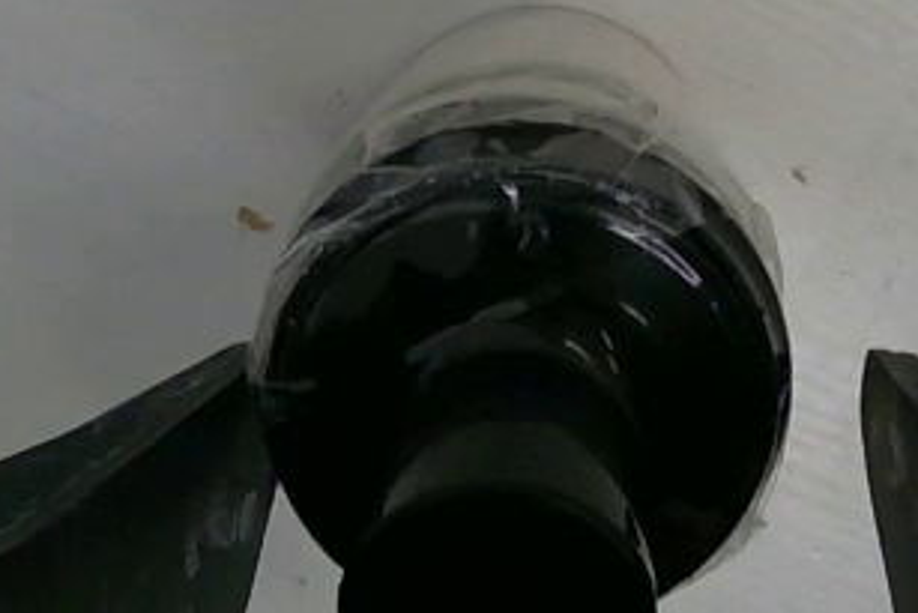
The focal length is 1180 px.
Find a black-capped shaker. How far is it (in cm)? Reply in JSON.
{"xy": [524, 411], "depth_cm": 10.8}
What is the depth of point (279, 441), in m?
0.123
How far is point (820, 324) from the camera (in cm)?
23.7
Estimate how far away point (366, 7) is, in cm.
21.6
